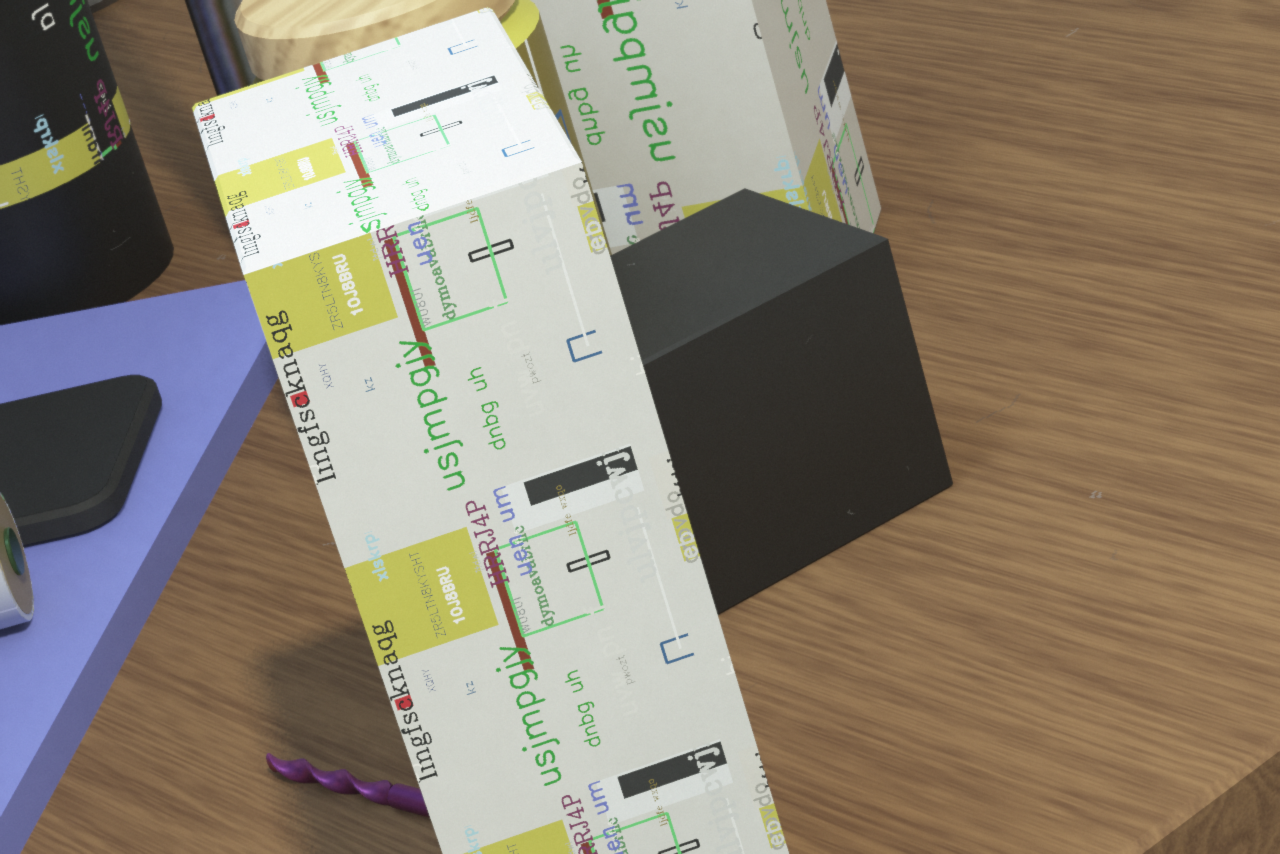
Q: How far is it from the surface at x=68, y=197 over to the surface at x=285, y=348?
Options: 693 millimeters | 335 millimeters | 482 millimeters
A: 482 millimeters
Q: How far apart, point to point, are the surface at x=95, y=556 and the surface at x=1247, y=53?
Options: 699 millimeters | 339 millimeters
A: 339 millimeters
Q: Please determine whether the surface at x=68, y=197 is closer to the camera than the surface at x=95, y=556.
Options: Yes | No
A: No
